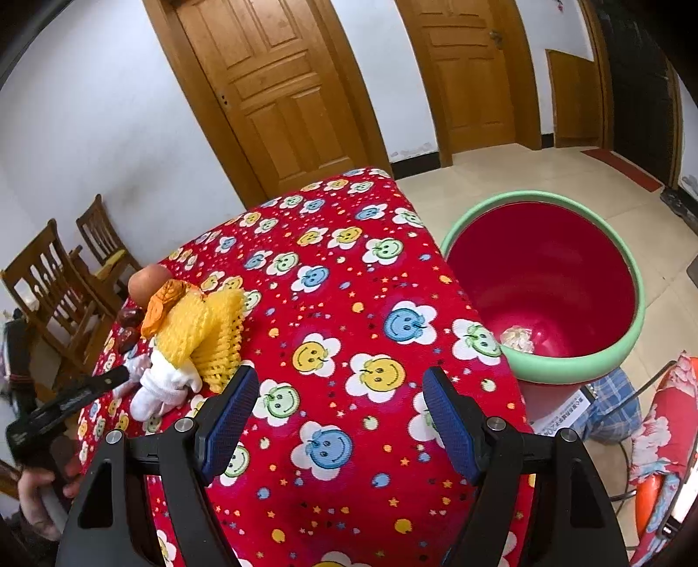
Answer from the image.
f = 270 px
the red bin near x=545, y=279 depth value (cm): 32.1
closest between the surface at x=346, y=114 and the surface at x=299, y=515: surface at x=299, y=515
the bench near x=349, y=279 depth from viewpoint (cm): 23.8
